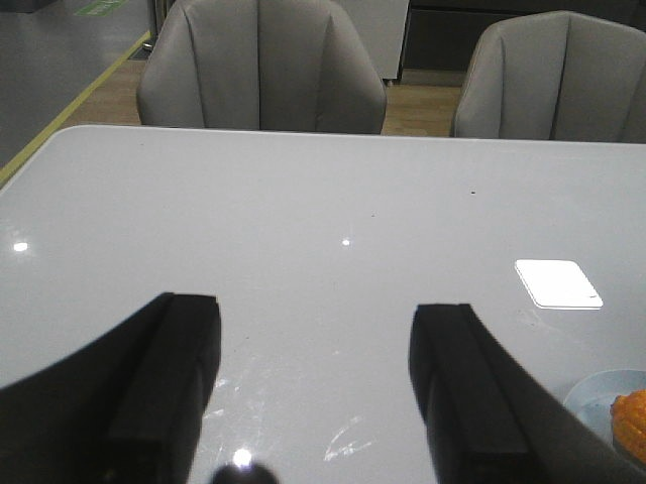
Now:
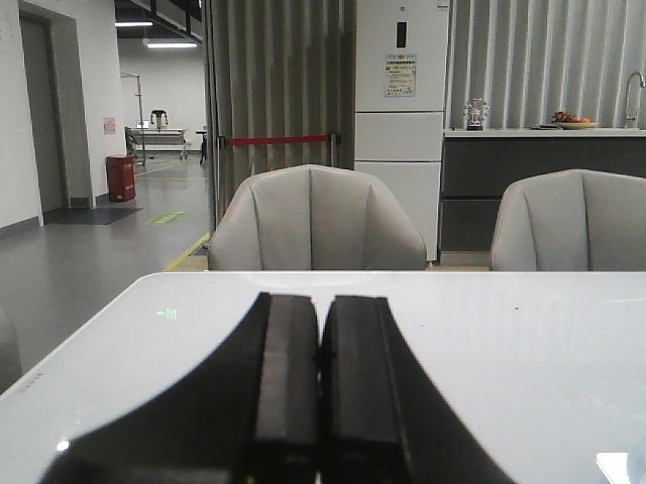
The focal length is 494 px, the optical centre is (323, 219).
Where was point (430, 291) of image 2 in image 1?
[385, 166]
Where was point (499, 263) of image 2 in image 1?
[462, 124]
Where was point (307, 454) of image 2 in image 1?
on the gripper
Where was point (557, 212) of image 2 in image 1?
[534, 63]
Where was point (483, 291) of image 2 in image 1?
[441, 167]
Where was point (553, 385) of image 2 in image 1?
[497, 299]
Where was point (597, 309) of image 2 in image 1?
[554, 194]
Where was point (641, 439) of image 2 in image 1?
[575, 372]
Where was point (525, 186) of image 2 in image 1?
[504, 29]
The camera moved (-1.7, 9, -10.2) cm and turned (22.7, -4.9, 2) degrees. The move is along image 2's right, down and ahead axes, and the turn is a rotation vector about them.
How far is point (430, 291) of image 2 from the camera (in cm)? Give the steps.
Same point in image 1: (385, 166)
Lens distortion: small
Without the rotation = (385, 166) rotated by (-22.7, 4.9, -2) degrees = (434, 364)
Parallax in y = 364 - 291 = 73 px
Pixels from centre = 364 - 219 = 145 px
Depth = (focal length · move down - pixels from centre · move ahead) / parallax = (494 · 9 - 145 · (-10.2)) / 73 = (4446 - (-1479)) / 73 = 5925 / 73 = 81.2 cm
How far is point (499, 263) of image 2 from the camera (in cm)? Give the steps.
Same point in image 1: (462, 124)
Lens distortion: small
Without the rotation = (462, 124) rotated by (-22.7, 4.9, -2) degrees = (509, 317)
Parallax in y = 317 - 263 = 54 px
Pixels from centre = 317 - 219 = 98 px
Depth = (focal length · move down - pixels from centre · move ahead) / parallax = (494 · 9 - 98 · (-10.2)) / 54 = (4446 - (-999.6)) / 54 = 5445.6 / 54 = 100.8 cm
